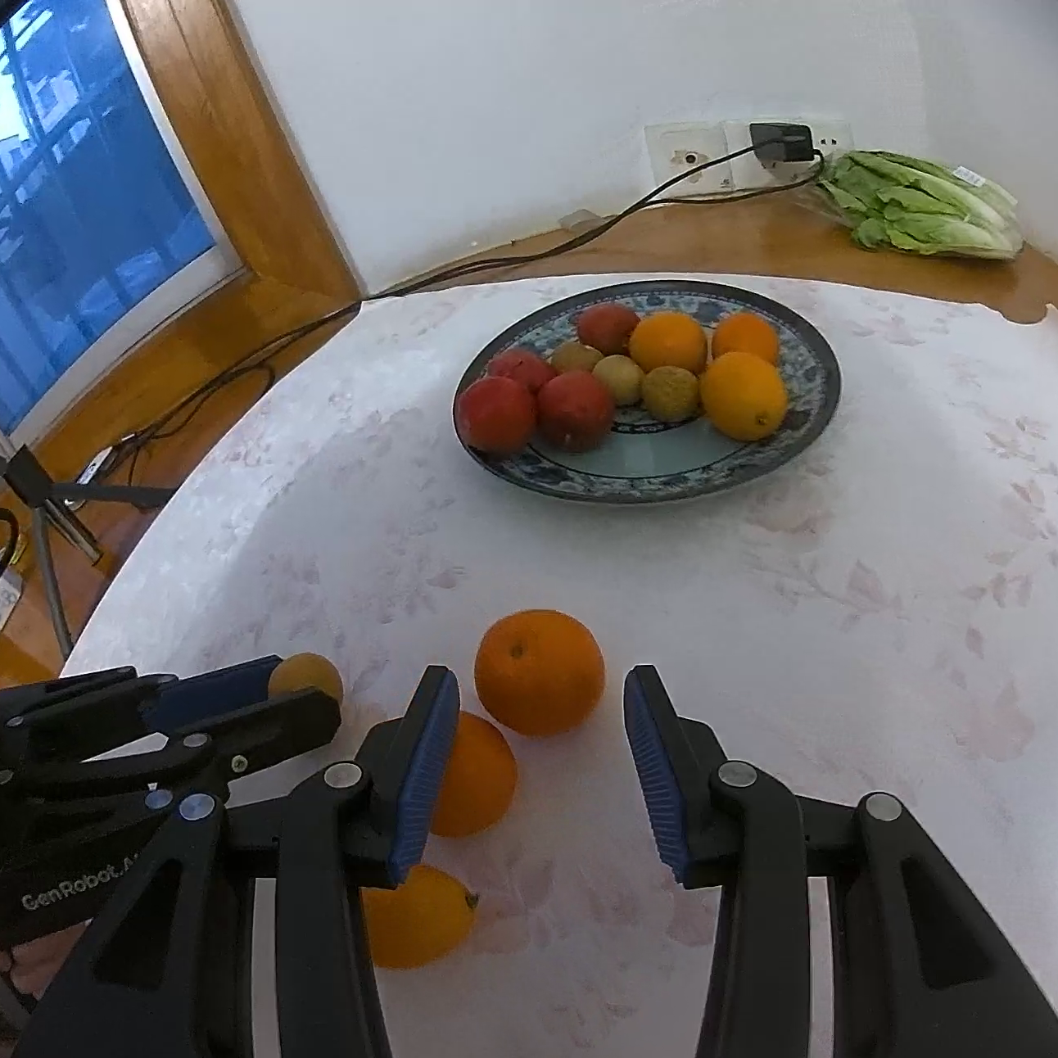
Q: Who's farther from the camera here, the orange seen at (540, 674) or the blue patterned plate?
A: The blue patterned plate, it's more distant.
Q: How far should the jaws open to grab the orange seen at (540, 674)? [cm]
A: 3.4 centimetres wide.
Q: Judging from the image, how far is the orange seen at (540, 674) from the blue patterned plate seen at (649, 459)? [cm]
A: It's about 10.4 centimetres.
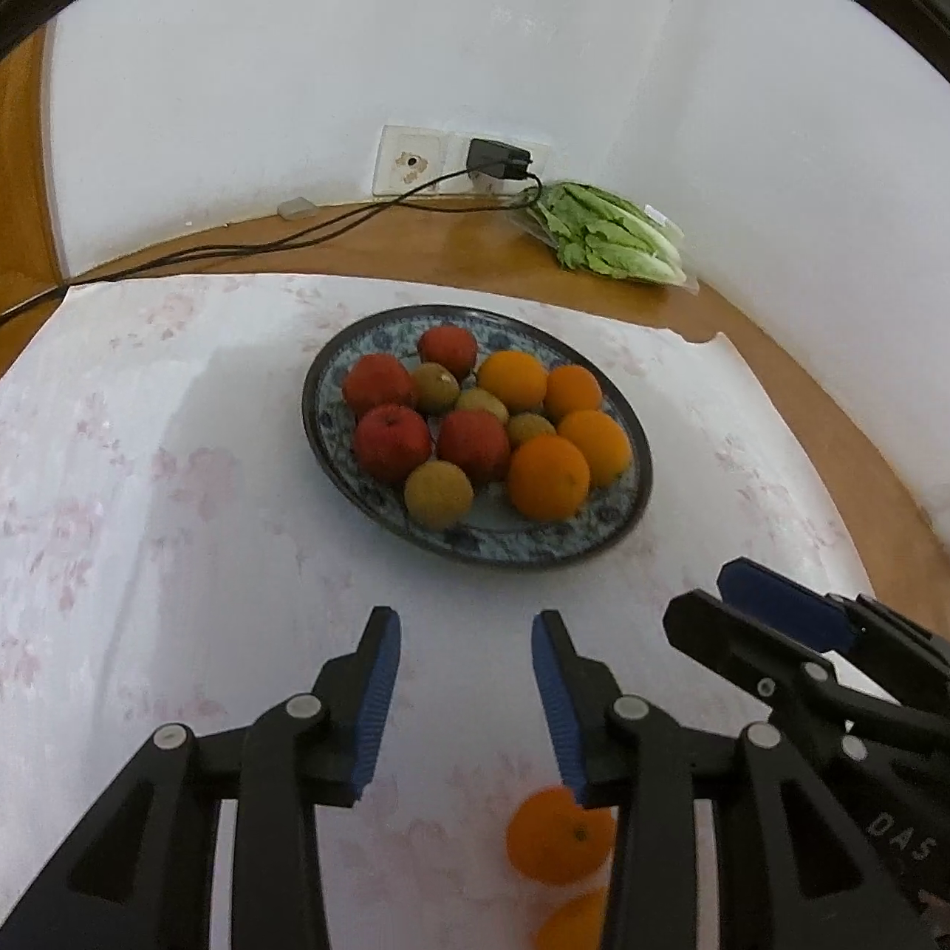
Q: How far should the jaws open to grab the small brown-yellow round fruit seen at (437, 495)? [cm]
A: 2.6 centimetres wide.
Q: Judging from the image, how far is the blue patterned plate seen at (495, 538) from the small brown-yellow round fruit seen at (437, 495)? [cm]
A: It's about 3.3 centimetres.
